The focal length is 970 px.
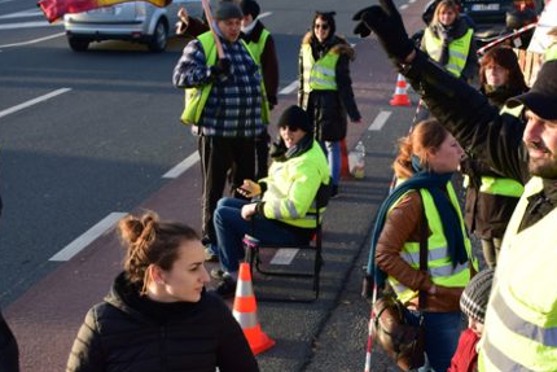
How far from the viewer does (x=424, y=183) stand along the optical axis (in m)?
4.79

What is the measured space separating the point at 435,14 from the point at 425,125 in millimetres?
6269

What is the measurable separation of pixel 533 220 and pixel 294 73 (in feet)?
49.4

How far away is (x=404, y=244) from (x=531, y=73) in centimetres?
1021

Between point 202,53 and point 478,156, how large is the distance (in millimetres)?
4289

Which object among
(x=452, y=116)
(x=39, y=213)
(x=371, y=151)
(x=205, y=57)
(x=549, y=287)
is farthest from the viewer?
(x=371, y=151)

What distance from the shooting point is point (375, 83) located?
17153mm

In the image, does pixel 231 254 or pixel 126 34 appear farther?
pixel 126 34

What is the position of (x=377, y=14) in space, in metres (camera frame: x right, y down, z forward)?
(0.37, -0.63, 3.64)

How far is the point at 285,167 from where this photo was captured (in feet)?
23.9

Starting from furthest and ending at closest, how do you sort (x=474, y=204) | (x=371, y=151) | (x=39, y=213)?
(x=371, y=151) > (x=39, y=213) > (x=474, y=204)

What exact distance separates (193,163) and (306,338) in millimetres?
5254

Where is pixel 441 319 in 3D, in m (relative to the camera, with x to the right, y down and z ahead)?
(0.82, 0.68, 4.88)

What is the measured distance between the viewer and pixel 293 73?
59.0 feet

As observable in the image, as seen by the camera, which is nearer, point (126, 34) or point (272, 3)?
point (126, 34)

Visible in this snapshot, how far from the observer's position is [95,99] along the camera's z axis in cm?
1592

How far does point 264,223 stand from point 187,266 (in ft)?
13.5

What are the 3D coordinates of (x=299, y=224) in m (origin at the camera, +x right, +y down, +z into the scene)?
(0.16, 0.29, 7.39)

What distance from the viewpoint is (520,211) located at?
3195 millimetres

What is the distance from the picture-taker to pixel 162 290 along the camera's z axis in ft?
10.8

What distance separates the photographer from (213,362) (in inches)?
136

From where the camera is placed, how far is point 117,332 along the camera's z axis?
131 inches

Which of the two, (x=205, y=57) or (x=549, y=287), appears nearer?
(x=549, y=287)
